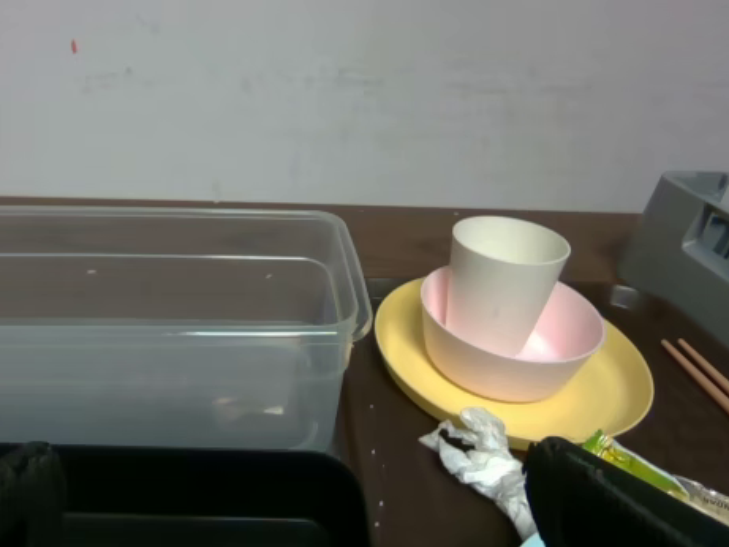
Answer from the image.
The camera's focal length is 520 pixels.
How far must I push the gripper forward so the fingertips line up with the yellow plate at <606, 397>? approximately 19.4 centimeters
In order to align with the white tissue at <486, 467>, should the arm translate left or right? right
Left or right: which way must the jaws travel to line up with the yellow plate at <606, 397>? right
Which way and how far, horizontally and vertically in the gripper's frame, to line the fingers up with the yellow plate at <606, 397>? 20.4 centimeters right, then 13.8 centimeters down
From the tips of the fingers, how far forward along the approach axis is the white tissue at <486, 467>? approximately 12.9 centimeters
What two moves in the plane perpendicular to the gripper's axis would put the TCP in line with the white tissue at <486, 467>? 10.3 centimeters right, then 13.1 centimeters down
